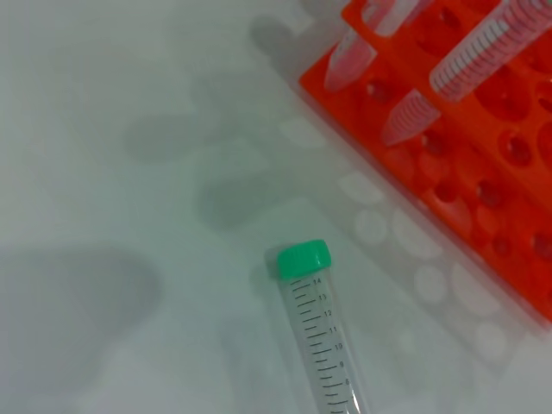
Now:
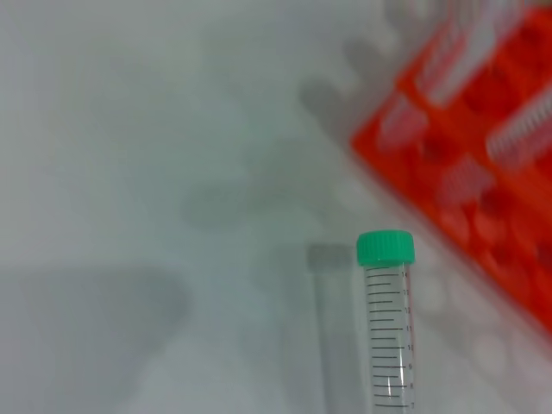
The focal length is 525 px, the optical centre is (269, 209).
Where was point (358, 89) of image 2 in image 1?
[308, 28]
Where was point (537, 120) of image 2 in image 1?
[479, 50]
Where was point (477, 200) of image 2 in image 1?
[423, 139]
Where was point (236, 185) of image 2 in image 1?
[184, 121]
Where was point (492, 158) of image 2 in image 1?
[436, 91]
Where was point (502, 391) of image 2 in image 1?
[442, 321]
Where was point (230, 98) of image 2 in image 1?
[177, 32]
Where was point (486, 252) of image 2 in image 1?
[431, 190]
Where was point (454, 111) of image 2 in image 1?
[401, 44]
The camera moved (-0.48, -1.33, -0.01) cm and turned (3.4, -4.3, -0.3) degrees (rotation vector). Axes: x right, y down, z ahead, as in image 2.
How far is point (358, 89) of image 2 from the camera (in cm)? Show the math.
Match in image 1: (308, 28)
Lens distortion: small
Corrected for the turn = (308, 28) rotated by (-3.4, 4.3, 0.3) degrees = (348, 61)
Disparity in y = 61 - 89 = -28 px
Pixels from centre = 61 - 209 = -148 px
Depth = (focal length × move down - pixels from centre × move ahead) / disparity = (525 × (-1.33) - (-148) × (-0.01)) / (-28) = (-698.25 - 1.48) / (-28) = -699.73 / (-28) = 25.0 cm
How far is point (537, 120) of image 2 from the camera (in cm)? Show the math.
Match in image 1: (479, 50)
Lens distortion: small
Corrected for the turn = (479, 50) rotated by (-3.4, 4.3, 0.3) degrees = (523, 80)
Disparity in y = 80 - 120 = -40 px
Pixels from centre = 80 - 209 = -129 px
Depth = (focal length × move down - pixels from centre × move ahead) / disparity = (525 × (-1.33) - (-129) × (-0.01)) / (-40) = (-698.25 - 1.29) / (-40) = -699.54 / (-40) = 17.5 cm
